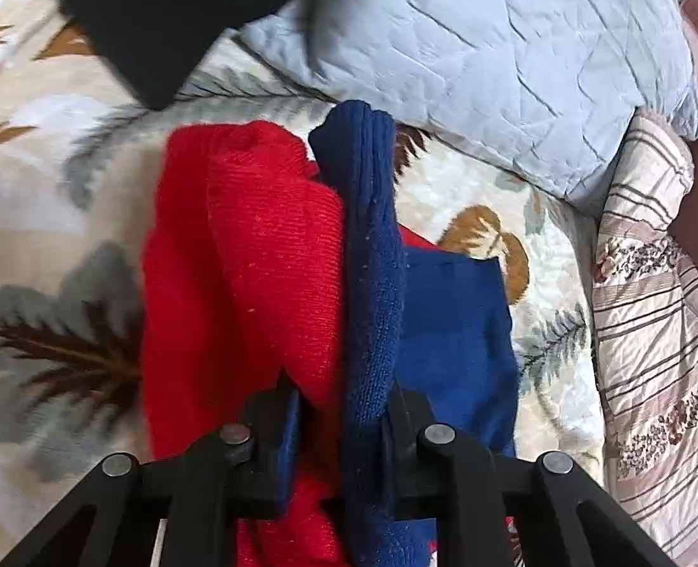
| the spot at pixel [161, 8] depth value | 0.191 metres |
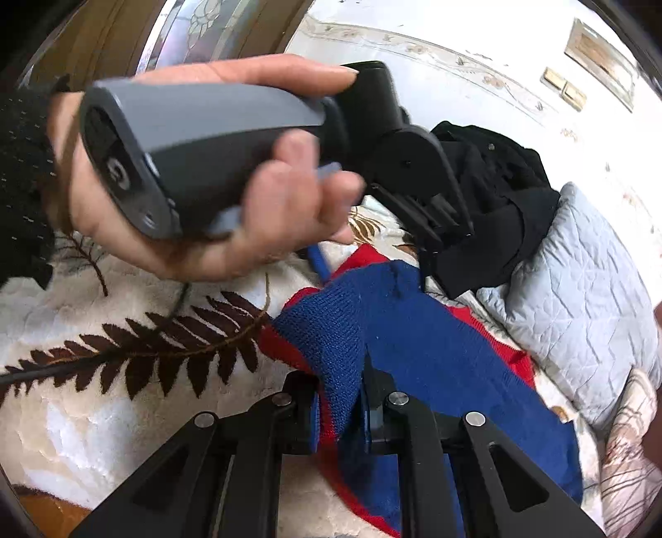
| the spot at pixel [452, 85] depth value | 0.579 metres |
